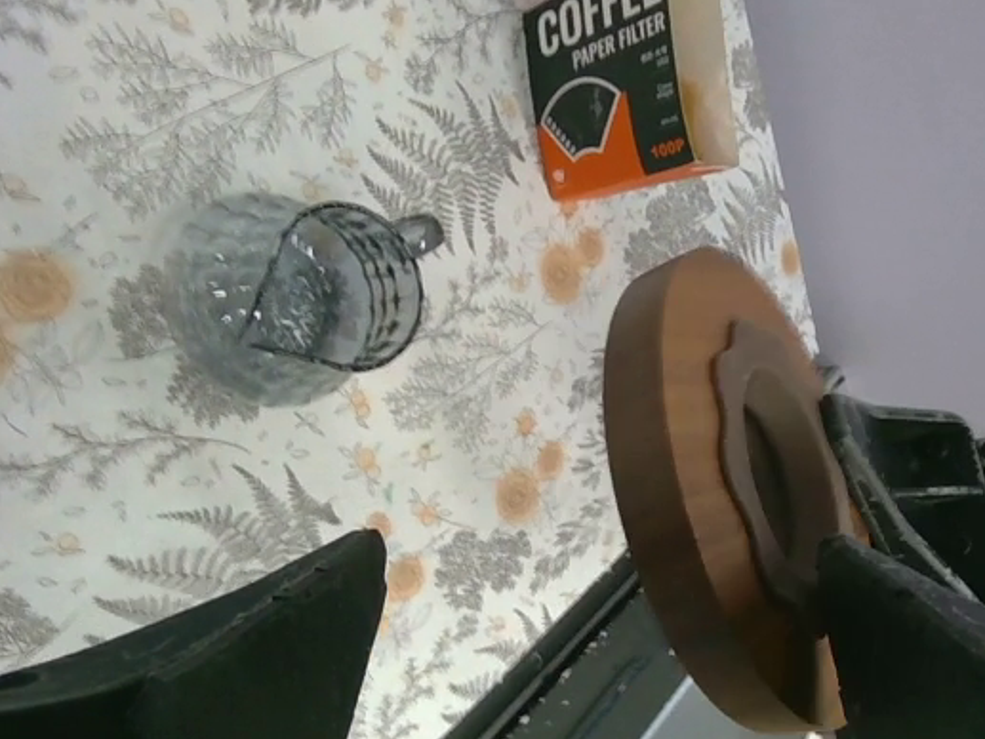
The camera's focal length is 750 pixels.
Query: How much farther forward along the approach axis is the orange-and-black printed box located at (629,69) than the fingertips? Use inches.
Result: around 16.4 in
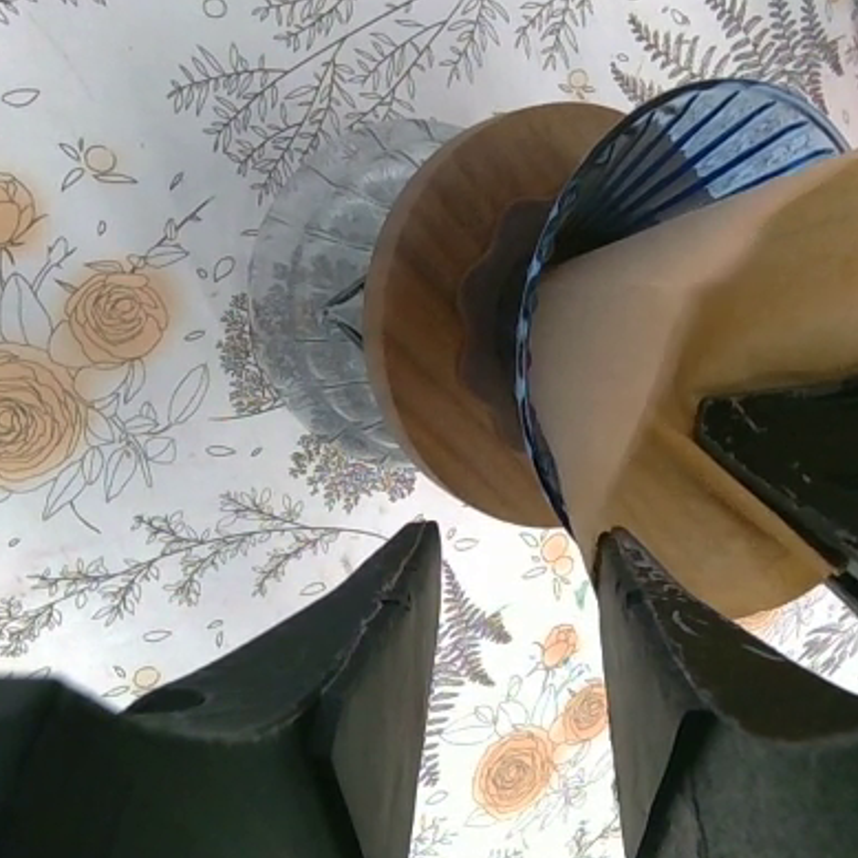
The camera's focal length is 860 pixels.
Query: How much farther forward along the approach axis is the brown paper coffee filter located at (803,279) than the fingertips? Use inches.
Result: around 2.2 in
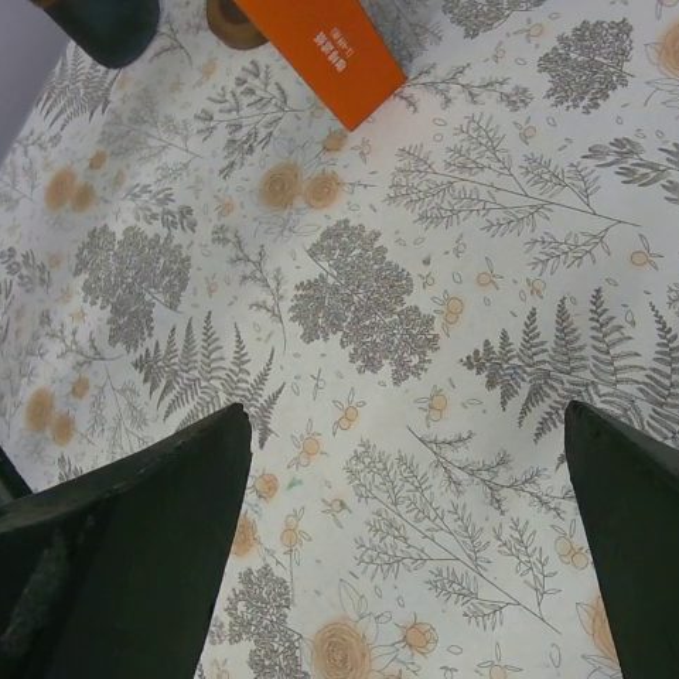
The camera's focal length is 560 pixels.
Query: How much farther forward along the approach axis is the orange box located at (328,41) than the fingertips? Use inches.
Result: around 10.8 in
